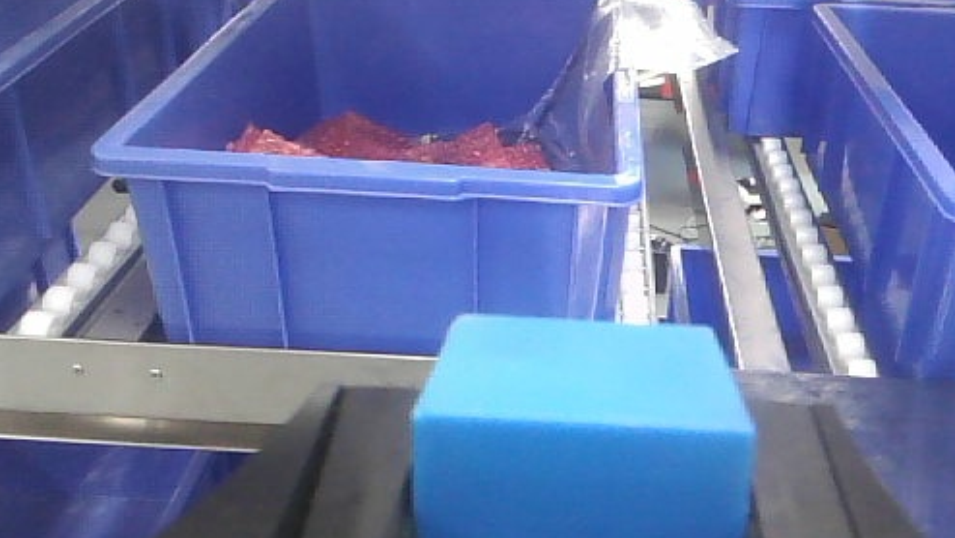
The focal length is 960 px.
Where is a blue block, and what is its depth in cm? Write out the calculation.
Location: (582, 449)
Endpoints: (416, 510), (745, 523)
Apparent size = sqrt((745 - 416)**2 + (523 - 510)**2) = 329 px
Physical size ~ 3.2 cm
Distance from the camera = focal length * physical size / apparent size = 960 * 3.2 / 329 = 9.3 cm
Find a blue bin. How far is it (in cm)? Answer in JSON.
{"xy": [294, 252], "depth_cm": 64.5}
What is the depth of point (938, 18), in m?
0.988
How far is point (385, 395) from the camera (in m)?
0.110
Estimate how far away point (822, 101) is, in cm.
99.8
